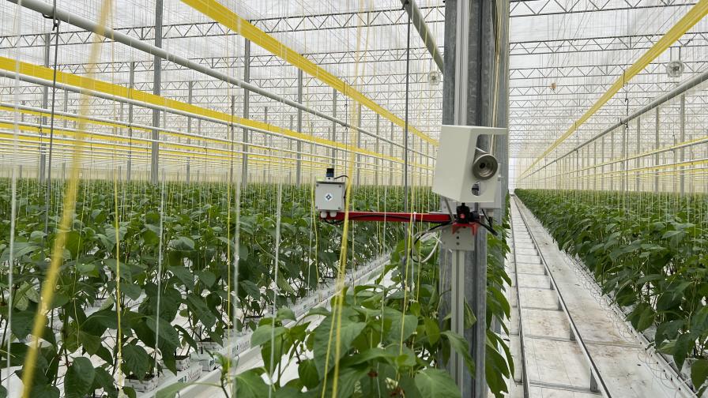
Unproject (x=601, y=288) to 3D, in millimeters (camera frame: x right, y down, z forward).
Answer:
(2689, 973, 5066)

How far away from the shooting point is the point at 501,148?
466 centimetres

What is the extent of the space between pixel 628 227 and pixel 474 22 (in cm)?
397

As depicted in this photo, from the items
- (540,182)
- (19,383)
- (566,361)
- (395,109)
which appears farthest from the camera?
(540,182)

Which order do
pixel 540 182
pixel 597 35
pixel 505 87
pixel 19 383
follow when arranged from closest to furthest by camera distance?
pixel 19 383
pixel 505 87
pixel 597 35
pixel 540 182

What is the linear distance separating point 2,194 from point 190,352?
5.06m

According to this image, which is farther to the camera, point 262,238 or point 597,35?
point 597,35

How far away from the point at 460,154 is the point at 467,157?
0.10ft

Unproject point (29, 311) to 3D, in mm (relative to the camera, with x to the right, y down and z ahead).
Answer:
(-1152, 400, 1657)

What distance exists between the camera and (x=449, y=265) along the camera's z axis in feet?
5.92

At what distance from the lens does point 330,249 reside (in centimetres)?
528

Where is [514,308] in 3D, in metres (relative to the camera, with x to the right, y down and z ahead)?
(1.66, 1.14, 4.85)

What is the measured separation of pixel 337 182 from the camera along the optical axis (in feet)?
5.52

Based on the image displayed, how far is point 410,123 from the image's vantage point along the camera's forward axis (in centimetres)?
1026

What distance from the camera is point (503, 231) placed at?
15.1 feet

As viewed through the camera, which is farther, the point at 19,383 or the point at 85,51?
the point at 19,383

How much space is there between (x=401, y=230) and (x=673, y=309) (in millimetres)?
4435

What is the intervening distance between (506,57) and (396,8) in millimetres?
2635

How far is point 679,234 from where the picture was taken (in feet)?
11.7

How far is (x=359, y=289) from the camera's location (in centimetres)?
176

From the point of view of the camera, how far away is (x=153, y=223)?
3.14m

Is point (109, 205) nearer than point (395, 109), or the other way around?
point (109, 205)

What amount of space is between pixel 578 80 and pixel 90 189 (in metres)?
19.6
